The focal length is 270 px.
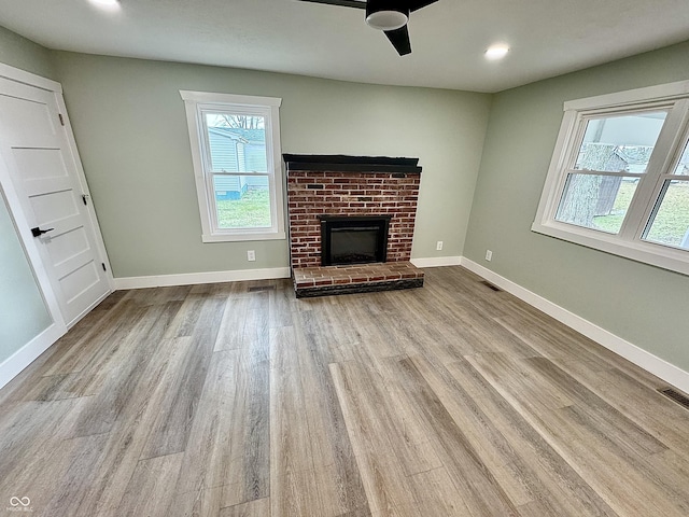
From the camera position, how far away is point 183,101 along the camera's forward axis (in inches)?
110

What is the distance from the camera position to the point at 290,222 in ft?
10.6

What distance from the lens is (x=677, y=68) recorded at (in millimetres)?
1939

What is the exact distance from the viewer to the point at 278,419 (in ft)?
5.48

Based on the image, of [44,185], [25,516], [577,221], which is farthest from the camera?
[577,221]

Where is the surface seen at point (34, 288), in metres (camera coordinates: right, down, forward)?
(-2.46, 0.24, 2.16)

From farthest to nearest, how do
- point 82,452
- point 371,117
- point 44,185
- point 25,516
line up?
1. point 371,117
2. point 44,185
3. point 82,452
4. point 25,516

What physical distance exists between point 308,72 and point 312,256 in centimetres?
202

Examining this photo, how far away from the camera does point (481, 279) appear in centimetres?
378

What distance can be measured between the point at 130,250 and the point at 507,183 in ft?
15.1

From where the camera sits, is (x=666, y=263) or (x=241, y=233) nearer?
(x=666, y=263)

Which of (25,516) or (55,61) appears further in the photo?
(55,61)

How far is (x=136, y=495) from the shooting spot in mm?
1275

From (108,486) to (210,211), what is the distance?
101 inches

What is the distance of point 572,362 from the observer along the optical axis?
2.23 meters

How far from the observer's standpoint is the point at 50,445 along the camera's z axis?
1.49 meters

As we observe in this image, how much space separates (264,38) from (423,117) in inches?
85.3

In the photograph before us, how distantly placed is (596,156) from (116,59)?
15.2ft

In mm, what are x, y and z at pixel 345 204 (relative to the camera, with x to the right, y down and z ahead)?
(7, -666, 3330)

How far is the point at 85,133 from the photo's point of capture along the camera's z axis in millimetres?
2672

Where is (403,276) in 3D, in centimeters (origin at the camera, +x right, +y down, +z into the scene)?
(73, 22, 340)

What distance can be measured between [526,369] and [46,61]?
479cm

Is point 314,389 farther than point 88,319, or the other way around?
point 88,319
